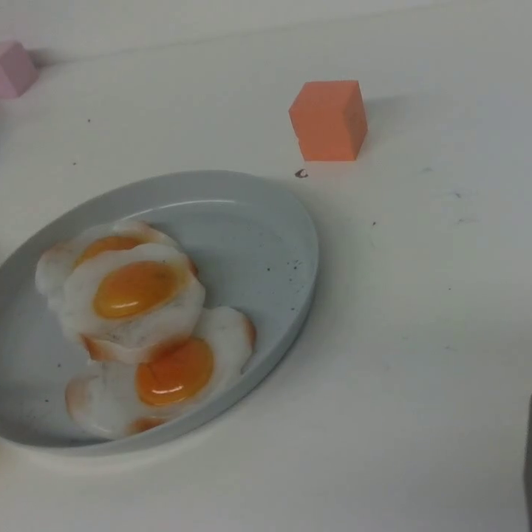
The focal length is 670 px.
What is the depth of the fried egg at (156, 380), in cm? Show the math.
Physical span ≈ 8.9 cm
Endpoints: (74, 421), (255, 333)
Apparent span = √((255 - 74)² + (421 - 333)²) = 201 px
Distance from the camera = focal length · physical span / apparent span = 670 · 8.9 / 201 = 29.7 cm
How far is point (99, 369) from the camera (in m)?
0.316
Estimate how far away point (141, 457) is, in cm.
28.7
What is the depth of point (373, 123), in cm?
43.4
